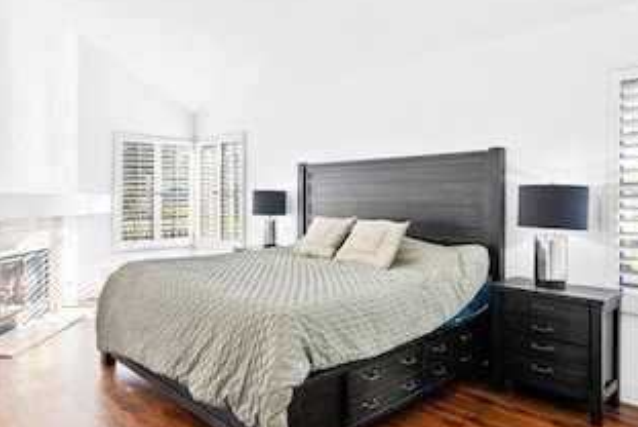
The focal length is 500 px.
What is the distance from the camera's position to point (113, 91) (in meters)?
5.86

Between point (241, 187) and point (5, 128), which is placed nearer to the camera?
point (5, 128)

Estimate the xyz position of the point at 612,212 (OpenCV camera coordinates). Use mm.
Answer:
(1822, -19, 3434)

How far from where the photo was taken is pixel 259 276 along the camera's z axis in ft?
10.5

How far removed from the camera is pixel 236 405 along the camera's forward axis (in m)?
2.31

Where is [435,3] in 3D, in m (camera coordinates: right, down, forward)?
(0.80, -1.51, 3.64)

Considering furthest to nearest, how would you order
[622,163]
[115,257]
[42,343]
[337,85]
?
1. [115,257]
2. [337,85]
3. [42,343]
4. [622,163]

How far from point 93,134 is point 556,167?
4.87 meters

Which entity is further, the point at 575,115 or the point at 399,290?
the point at 575,115

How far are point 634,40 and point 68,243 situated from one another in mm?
5522

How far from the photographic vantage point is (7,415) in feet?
9.01

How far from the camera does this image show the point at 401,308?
9.39 feet

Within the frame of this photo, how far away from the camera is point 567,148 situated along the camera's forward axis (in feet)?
11.8

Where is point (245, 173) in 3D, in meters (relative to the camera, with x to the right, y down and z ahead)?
(-0.95, -0.50, 6.03)

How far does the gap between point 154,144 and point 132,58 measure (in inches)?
45.3

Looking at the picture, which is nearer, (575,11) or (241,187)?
(575,11)

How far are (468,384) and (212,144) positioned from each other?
4.29m

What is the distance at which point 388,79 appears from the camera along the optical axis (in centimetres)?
461

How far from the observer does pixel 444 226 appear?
4.18m

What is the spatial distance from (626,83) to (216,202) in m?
4.57

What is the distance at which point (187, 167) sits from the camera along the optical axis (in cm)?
668

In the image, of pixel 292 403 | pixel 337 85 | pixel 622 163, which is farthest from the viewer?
pixel 337 85

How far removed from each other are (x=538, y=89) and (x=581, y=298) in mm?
1491
